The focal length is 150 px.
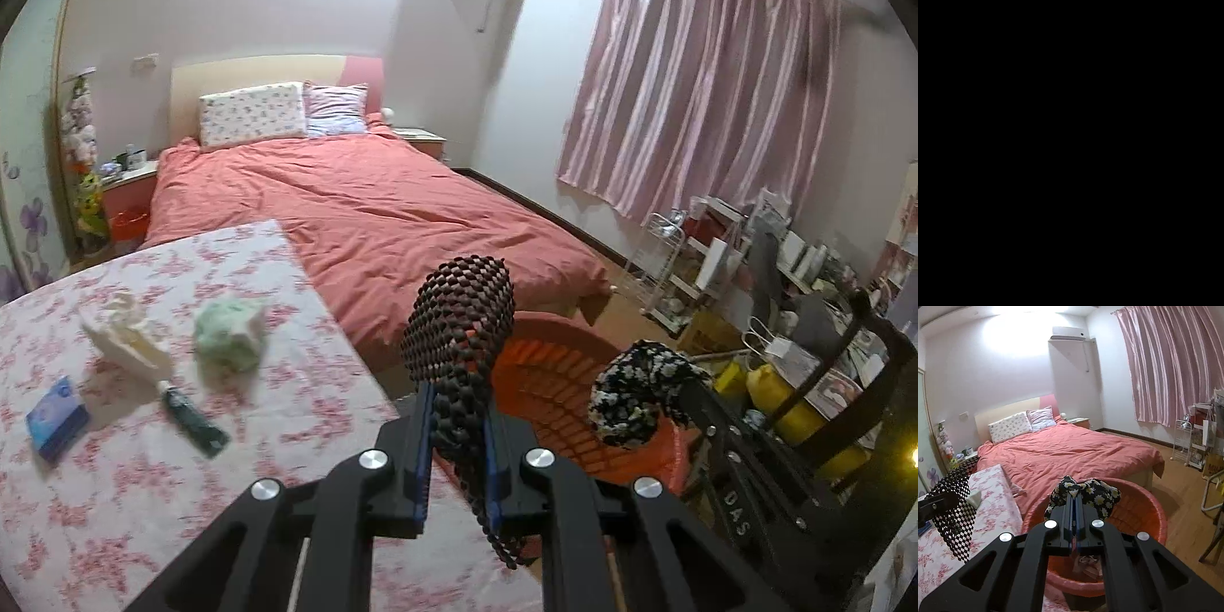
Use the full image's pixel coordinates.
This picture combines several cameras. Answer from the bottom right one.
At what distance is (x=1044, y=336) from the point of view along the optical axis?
2.003m

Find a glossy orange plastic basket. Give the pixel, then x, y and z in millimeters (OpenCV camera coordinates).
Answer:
(1146, 504), at (157, 95, 265)

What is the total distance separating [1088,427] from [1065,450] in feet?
4.751

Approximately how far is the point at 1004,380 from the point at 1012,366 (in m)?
0.292

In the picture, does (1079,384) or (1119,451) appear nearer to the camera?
(1119,451)

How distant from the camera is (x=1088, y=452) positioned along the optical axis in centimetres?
112.5

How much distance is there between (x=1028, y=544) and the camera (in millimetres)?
59

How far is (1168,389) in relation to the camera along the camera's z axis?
1542mm

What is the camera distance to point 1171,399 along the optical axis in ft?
5.161

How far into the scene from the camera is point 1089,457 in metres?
1.028

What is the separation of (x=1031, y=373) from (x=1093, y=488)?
8.707 ft

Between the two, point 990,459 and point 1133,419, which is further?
point 1133,419

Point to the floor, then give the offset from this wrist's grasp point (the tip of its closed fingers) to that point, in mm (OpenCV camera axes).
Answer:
(1186, 485), offset (1174, 233, 997)

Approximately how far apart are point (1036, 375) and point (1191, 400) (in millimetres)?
2494

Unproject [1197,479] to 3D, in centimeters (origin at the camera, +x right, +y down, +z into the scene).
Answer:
(137.6, 22.7, 112.6)

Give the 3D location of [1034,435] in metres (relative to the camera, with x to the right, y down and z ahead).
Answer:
(-0.509, -0.324, 1.975)

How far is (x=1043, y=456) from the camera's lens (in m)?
1.239

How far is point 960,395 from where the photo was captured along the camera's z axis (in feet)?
5.517

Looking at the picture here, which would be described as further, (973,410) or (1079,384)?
(1079,384)
